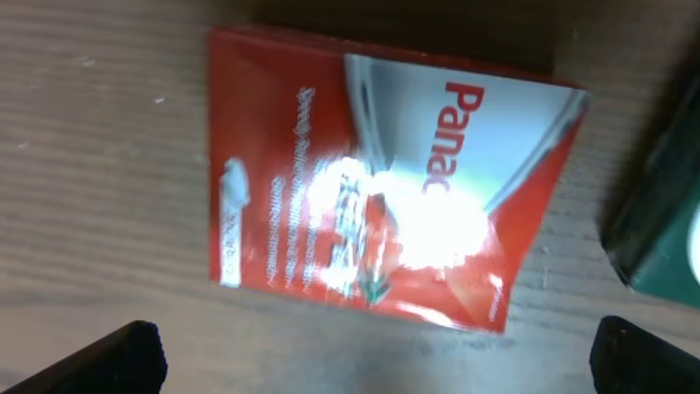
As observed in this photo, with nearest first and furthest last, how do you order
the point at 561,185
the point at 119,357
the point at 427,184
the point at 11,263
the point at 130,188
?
the point at 119,357 < the point at 427,184 < the point at 561,185 < the point at 130,188 < the point at 11,263

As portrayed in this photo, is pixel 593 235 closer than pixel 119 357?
No

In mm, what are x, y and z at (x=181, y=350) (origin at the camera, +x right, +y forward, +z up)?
(-69, 190, -63)

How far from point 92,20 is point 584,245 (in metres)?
0.168

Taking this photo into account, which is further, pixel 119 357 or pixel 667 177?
pixel 667 177

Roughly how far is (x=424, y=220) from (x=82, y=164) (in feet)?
0.391

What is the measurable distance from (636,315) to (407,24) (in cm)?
12.6

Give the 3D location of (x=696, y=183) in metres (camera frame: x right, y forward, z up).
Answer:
(0.085, 0.107, 0.003)

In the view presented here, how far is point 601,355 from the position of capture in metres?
0.080

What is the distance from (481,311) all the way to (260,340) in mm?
94

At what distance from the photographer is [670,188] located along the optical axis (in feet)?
0.376

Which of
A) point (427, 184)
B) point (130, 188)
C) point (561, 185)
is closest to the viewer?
point (427, 184)

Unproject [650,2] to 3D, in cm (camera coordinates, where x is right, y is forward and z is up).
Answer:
(7.8, 11.2, 5.1)

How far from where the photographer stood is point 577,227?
0.466ft

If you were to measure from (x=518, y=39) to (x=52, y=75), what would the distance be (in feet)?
0.465

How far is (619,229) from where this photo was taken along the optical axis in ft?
0.440

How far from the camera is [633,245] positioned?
0.124 meters

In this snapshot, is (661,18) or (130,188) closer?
(661,18)

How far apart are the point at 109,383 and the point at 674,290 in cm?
13.6

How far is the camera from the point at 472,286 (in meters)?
0.122

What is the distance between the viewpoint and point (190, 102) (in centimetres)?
14.1

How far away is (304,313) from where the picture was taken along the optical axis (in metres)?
0.173

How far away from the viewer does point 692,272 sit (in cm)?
11.7
